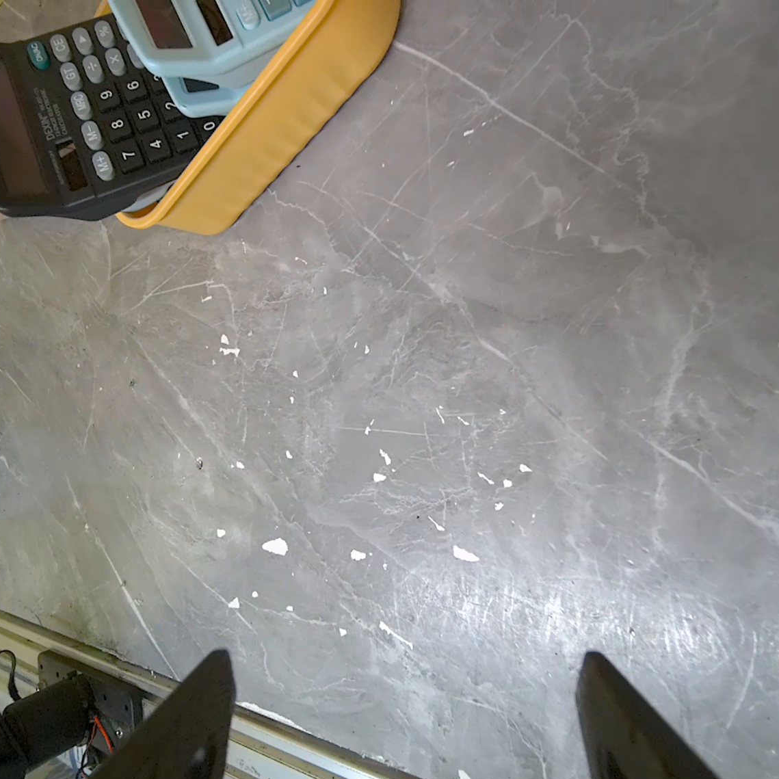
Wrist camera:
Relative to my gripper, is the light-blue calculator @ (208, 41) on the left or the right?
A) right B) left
B
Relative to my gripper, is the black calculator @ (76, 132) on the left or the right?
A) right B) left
B
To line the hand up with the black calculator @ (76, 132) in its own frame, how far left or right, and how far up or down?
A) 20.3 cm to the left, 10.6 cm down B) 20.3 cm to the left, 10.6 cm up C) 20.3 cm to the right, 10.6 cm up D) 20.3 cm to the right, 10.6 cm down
B
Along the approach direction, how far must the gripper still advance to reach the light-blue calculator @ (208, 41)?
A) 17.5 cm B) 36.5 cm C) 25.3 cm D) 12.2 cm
C
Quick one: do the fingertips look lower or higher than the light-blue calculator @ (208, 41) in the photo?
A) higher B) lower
B
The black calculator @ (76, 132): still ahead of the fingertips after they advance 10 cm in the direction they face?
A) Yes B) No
A
